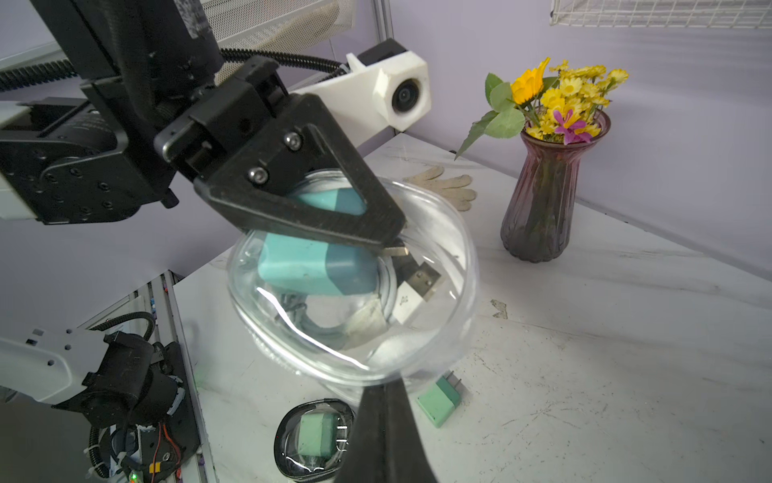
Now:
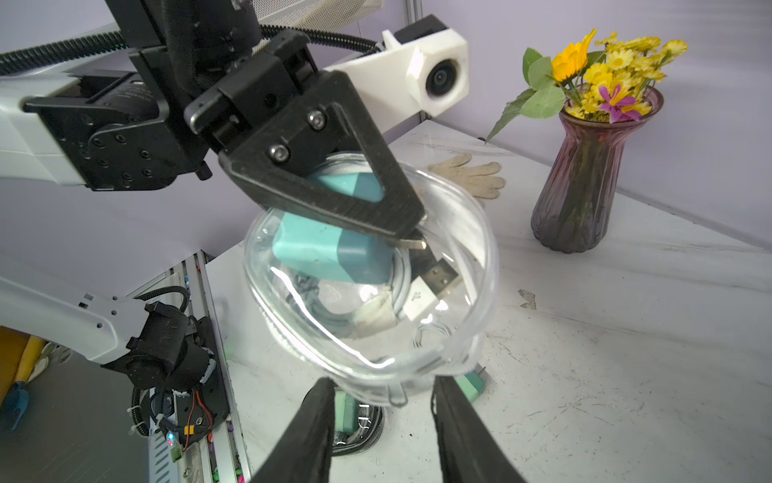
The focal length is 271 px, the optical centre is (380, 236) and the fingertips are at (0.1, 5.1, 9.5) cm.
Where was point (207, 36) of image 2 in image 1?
[164, 65]
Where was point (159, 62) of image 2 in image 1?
[114, 93]
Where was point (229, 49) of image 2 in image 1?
[189, 77]
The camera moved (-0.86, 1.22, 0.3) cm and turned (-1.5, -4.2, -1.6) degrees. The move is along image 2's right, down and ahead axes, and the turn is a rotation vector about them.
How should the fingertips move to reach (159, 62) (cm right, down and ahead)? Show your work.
Same point in image 1: (114, 93)
Lens distortion: small, but non-square pixels can throw off triangulation
Depth by eye ≈ 15.9 cm
Right of the camera ≈ -13.0 cm
Down from the camera ≈ -9.5 cm
From the fingertips = (right, down, depth) − fingertips = (-13.0, -9.5, 15.9) − (0.1, 5.1, 9.5) = (-13.1, -14.6, 6.4) cm
Between the fingers? no
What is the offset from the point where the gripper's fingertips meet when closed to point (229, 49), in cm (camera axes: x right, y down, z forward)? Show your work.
Same point in image 1: (189, 77)
Lens distortion: small, but non-square pixels can throw off triangulation
Depth by eye ≈ 16.1 cm
Right of the camera ≈ -9.0 cm
Down from the camera ≈ -10.3 cm
From the fingertips = (right, down, depth) − fingertips = (-9.0, -10.3, 16.1) − (0.1, 5.1, 9.5) = (-9.1, -15.4, 6.6) cm
Between the fingers? no
